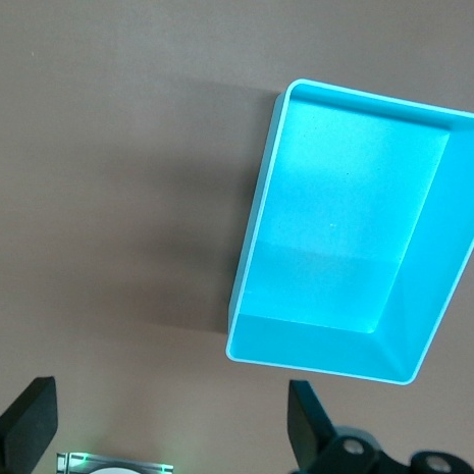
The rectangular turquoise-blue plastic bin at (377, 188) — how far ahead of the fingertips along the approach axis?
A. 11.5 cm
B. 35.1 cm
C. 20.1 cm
B. 35.1 cm

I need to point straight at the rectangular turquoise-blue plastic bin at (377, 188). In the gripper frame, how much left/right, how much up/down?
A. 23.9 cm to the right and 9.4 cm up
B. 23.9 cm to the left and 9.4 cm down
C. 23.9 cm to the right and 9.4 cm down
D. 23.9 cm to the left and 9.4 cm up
A. 23.9 cm to the right and 9.4 cm up

